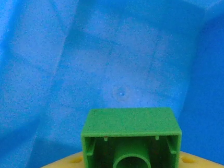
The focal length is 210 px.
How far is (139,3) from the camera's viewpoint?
0.198 meters

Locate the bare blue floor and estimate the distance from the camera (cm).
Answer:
[117, 63], 19.5 cm

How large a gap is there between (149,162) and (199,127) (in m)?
0.113

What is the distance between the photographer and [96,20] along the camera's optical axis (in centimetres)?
19.3

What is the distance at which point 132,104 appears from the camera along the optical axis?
0.195 meters

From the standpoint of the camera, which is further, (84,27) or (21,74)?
(84,27)

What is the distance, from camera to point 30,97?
0.133 m

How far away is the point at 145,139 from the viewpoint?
0.249 feet

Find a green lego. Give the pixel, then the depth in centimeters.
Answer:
(131, 131), 6.4 centimeters

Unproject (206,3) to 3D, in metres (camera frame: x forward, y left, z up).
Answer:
(0.193, -0.093, 0.079)

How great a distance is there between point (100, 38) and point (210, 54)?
0.332ft

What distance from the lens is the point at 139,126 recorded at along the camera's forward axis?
6.6cm

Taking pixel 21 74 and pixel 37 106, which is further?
pixel 37 106

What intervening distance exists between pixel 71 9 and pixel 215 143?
15.4 centimetres

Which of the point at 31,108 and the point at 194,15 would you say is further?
the point at 194,15

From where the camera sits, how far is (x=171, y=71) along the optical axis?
20.1cm

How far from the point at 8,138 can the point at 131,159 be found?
72mm

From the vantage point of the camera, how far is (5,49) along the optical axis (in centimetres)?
8.1

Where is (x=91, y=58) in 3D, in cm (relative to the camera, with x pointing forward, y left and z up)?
(19.2, 1.9, 2.4)
